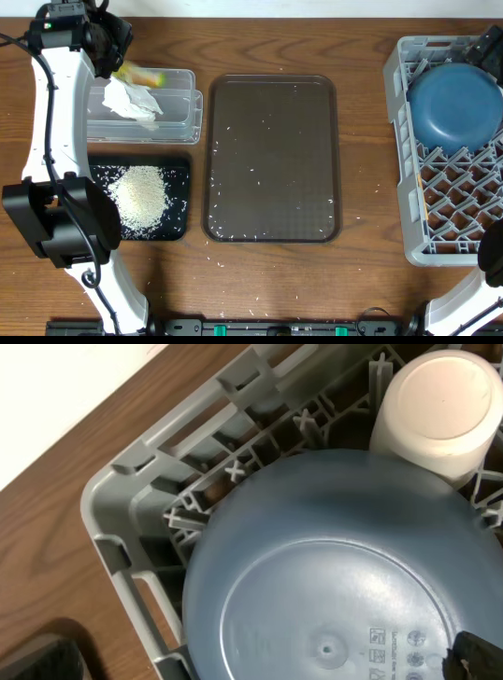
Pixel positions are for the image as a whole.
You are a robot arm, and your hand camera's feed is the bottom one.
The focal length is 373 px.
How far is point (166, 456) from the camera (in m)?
0.275
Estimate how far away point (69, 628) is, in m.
0.385
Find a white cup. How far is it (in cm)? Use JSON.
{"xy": [439, 407], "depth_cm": 18.3}
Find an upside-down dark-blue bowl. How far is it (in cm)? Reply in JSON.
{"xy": [353, 615], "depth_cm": 17.7}
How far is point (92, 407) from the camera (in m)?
0.391
